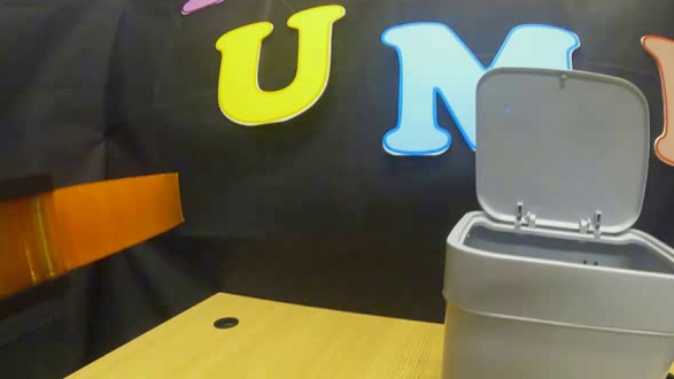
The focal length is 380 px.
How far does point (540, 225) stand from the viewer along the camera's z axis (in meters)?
0.353

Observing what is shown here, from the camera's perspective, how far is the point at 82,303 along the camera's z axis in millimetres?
864

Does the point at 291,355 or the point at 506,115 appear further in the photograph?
the point at 291,355

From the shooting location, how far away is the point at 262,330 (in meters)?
0.593

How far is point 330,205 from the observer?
0.685 m

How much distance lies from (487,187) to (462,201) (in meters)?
0.218

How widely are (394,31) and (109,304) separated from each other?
103.7 centimetres

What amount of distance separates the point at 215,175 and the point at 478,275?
2.234 feet

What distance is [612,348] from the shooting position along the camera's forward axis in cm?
16.7

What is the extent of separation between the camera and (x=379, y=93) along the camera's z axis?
63.8cm

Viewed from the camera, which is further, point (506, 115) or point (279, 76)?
point (279, 76)

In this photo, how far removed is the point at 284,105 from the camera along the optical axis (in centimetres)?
70.1

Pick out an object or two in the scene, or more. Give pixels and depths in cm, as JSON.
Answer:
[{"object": "grey desktop bin", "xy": [557, 357], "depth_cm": 18.7}]

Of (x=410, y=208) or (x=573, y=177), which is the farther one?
(x=410, y=208)

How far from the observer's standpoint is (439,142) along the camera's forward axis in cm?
58.8

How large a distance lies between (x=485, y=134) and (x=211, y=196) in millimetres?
615

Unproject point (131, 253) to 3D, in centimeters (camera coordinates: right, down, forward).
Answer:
(-55.9, 15.7, 87.3)

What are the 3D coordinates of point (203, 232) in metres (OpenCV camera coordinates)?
(-0.312, 0.100, 0.816)
